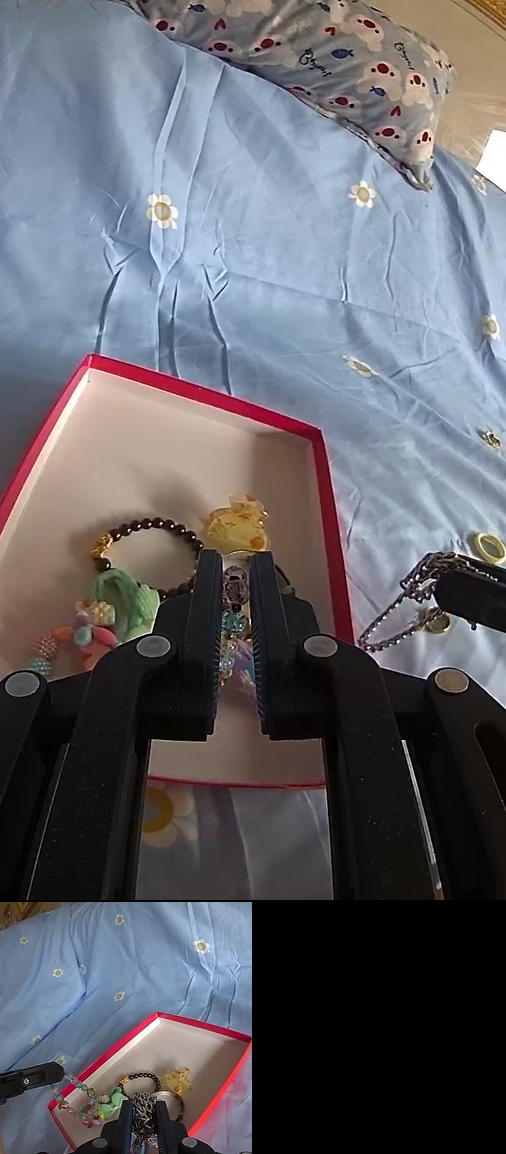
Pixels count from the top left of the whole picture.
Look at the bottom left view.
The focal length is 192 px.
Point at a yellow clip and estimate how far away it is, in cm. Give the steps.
Position in the image: (176, 1079)
Edges: (167, 1070), (191, 1088)
Size in pixels = sqrt((191 - 167)**2 + (1088 - 1070)**2) = 30 px
Physical size ~ 4.3 cm
Depth = focal length * physical size / size in pixels = 192 * 4.3 / 30 = 27.5 cm
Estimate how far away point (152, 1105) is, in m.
0.123
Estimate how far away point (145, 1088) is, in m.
0.291
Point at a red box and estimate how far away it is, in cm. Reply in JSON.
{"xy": [206, 1079], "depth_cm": 26.5}
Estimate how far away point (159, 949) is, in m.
0.527
